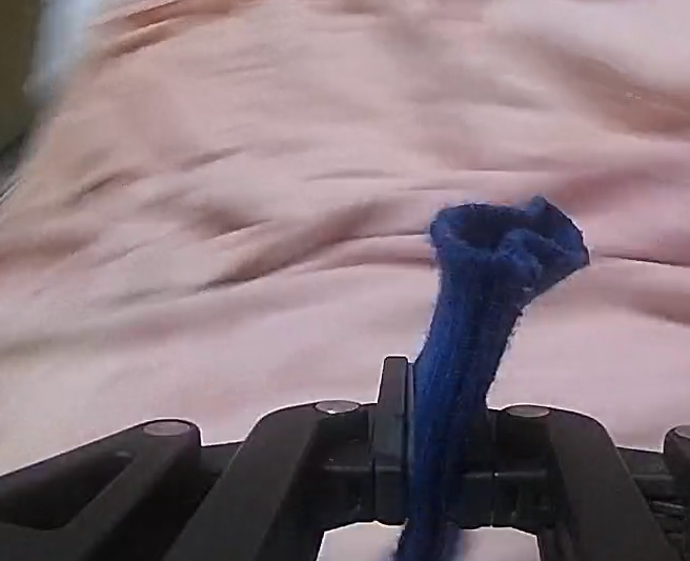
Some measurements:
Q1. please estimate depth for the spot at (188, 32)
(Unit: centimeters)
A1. 63.3 centimeters

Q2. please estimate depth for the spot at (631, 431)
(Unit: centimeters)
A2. 19.3 centimeters

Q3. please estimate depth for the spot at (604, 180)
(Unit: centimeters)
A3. 25.3 centimeters

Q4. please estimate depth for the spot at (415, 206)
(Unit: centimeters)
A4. 31.9 centimeters

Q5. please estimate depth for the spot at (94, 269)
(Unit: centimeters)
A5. 45.5 centimeters

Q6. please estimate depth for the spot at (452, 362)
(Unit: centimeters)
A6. 9.4 centimeters

